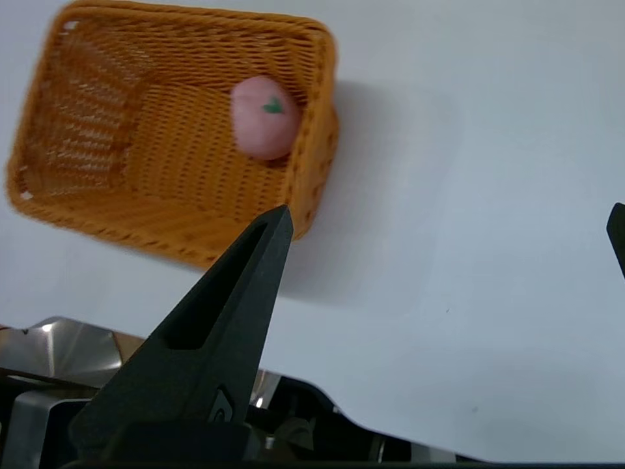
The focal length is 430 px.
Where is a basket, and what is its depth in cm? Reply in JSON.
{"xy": [130, 171], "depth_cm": 38.4}
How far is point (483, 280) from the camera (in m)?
0.335
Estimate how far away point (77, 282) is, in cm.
37.8
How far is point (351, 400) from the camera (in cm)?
33.8
